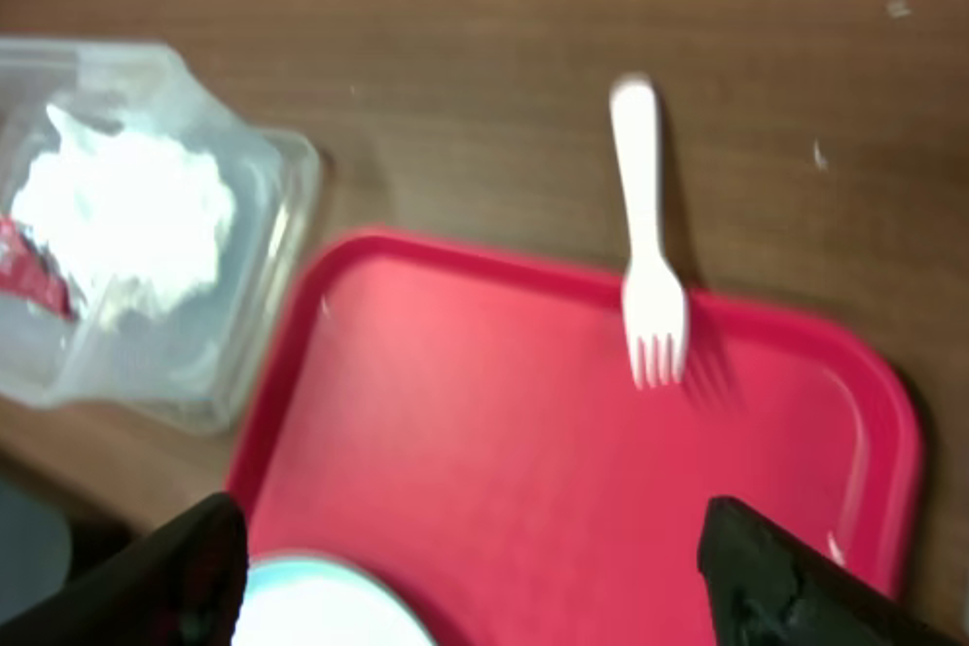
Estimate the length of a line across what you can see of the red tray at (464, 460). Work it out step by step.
True size: about 30.7 cm
Opposite edges: (252, 408), (906, 528)
Size in the image = sqrt((906 - 252)^2 + (528 - 408)^2) = 665 px
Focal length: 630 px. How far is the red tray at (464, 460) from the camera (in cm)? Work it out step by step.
Depth = focal length * true size / size in the image = 630 * 30.7 / 665 = 29.1 cm
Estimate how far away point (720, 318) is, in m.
0.275
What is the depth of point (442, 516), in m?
0.307
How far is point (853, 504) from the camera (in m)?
0.246
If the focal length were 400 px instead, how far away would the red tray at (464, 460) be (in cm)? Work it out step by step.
Depth = focal length * true size / size in the image = 400 * 30.7 / 665 = 18.5 cm
